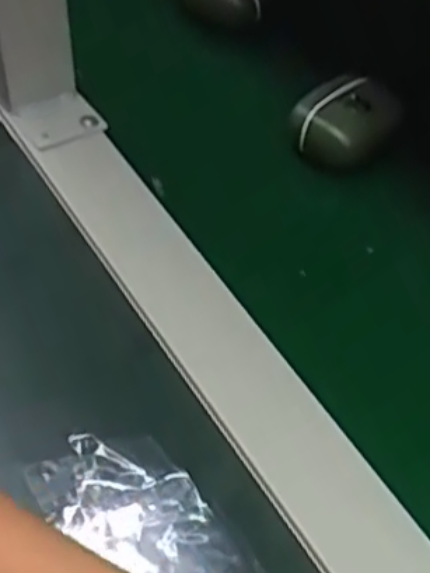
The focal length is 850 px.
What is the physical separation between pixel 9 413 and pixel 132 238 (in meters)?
0.115

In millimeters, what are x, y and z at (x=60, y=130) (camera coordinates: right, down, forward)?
(-80, -79, 462)

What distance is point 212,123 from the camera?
1.804 feet

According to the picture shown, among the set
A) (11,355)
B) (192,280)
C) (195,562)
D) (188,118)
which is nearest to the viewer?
(195,562)

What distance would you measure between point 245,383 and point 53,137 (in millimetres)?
185

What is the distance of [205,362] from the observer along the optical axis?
51.8 cm

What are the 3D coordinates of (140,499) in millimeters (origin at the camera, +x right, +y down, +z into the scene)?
(-27, 77, 301)

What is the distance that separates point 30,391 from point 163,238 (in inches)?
4.30

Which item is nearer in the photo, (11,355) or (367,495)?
(11,355)

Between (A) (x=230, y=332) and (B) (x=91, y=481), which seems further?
(A) (x=230, y=332)

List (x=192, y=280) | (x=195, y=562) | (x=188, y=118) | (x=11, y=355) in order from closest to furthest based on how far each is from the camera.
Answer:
1. (x=195, y=562)
2. (x=11, y=355)
3. (x=192, y=280)
4. (x=188, y=118)

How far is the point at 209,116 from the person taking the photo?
1.792 feet

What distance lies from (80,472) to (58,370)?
138 millimetres

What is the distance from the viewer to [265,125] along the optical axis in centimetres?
57.9

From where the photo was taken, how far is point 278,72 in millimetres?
553

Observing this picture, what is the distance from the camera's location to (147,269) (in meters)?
0.473

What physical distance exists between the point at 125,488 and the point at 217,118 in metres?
0.305

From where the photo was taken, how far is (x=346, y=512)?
1.889 ft

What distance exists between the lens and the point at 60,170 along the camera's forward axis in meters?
0.457

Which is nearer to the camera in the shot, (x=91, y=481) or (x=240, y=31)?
(x=91, y=481)

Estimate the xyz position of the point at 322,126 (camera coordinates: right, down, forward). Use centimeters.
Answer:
(5.6, -8.1, 45.2)

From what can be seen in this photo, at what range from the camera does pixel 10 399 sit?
452mm
